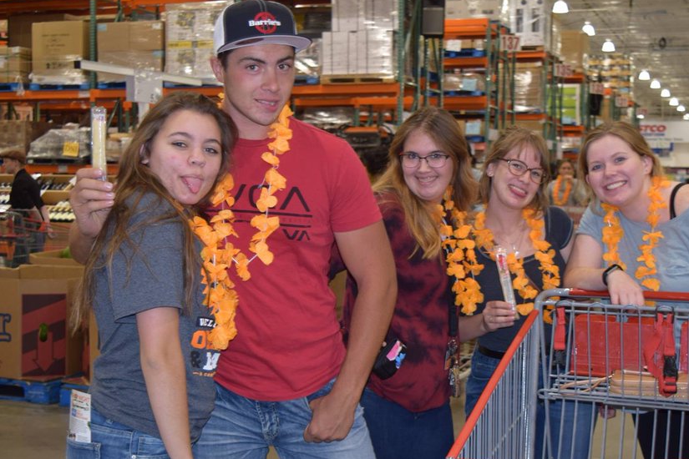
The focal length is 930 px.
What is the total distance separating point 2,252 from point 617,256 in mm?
7063

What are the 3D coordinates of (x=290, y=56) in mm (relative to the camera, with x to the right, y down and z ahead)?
(-129, -414, 2262)

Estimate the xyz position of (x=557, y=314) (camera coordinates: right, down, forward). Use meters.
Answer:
(0.55, 0.22, 2.40)

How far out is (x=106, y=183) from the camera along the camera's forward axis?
197cm

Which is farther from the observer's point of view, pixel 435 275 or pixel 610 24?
pixel 610 24

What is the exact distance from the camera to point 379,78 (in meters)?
7.36

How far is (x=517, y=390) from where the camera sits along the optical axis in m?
2.32

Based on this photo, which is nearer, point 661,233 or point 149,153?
point 149,153

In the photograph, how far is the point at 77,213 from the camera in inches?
78.0

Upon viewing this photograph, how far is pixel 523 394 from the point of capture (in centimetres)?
238

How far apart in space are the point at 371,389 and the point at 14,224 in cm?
632

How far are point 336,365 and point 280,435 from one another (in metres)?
0.21

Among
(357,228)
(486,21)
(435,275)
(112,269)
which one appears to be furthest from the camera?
(486,21)

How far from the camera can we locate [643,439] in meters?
2.93

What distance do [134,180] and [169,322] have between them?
1.05 feet

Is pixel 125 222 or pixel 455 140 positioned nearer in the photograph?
pixel 125 222

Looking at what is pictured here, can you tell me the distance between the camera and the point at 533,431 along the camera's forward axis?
240 cm

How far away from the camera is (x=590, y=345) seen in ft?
7.83

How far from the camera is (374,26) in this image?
24.0 feet

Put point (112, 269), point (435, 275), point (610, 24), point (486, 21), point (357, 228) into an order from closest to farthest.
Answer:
point (112, 269)
point (357, 228)
point (435, 275)
point (486, 21)
point (610, 24)

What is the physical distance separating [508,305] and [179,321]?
1054 millimetres

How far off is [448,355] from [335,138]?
77 centimetres

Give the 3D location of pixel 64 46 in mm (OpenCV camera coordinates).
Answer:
(-2678, -1756, 9235)
